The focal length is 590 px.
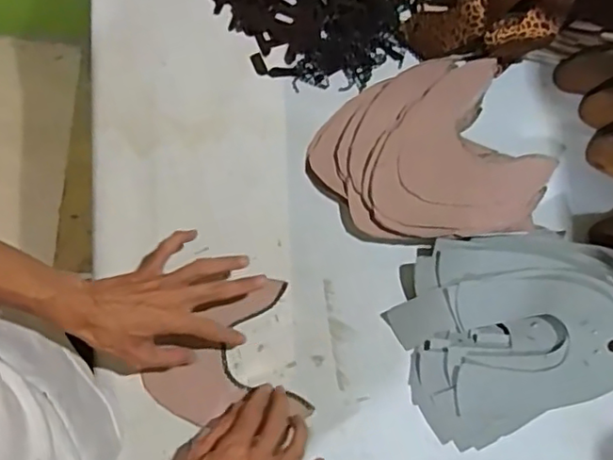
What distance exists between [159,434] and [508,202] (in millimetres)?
454

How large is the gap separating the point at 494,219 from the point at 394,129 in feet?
0.49

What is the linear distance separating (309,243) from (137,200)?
20.2 cm

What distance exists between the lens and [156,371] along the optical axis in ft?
2.04

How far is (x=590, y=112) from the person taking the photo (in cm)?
71.5

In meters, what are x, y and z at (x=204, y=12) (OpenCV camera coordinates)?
(-0.124, -0.262, 0.723)

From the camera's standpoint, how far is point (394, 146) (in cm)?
67.4

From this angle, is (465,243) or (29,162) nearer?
(465,243)

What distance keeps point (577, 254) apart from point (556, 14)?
26.6 cm

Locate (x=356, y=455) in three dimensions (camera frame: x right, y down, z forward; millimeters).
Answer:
(52, 239, 620)

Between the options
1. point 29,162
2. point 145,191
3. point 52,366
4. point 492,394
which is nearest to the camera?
point 52,366

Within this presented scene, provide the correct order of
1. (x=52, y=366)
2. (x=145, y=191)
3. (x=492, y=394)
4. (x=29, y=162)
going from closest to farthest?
1. (x=52, y=366)
2. (x=492, y=394)
3. (x=145, y=191)
4. (x=29, y=162)

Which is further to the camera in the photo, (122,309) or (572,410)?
(572,410)

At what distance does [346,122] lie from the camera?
694 mm

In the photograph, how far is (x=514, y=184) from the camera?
0.68 meters

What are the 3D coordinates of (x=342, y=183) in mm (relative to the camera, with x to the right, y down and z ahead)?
(39, -52, 679)

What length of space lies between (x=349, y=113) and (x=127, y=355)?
36.8 centimetres

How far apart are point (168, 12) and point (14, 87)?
1010 millimetres

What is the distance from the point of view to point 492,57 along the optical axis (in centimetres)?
70.6

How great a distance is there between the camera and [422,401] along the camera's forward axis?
2.063 ft

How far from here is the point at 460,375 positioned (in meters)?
0.61

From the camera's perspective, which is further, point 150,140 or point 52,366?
point 150,140

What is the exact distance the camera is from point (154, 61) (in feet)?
2.27
